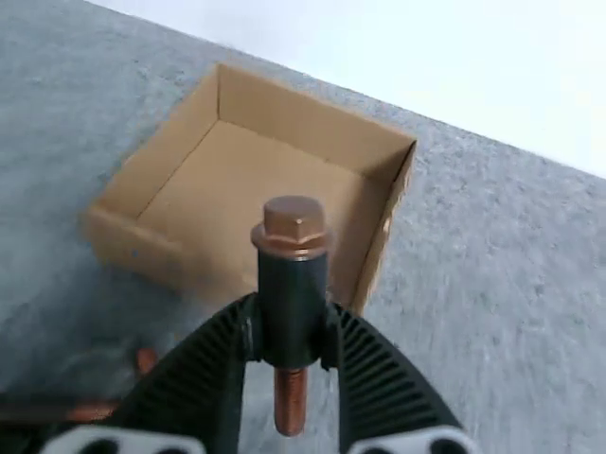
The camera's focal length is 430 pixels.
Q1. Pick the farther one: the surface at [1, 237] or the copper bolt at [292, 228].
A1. the surface at [1, 237]

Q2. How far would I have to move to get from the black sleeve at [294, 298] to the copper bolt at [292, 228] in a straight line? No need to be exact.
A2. 2 cm

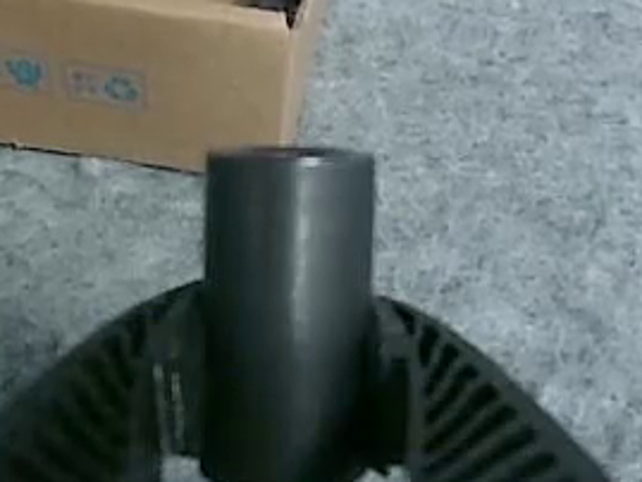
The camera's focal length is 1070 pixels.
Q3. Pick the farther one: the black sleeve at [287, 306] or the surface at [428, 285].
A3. the surface at [428, 285]

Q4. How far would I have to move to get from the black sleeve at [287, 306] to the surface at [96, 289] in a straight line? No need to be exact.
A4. 13 cm

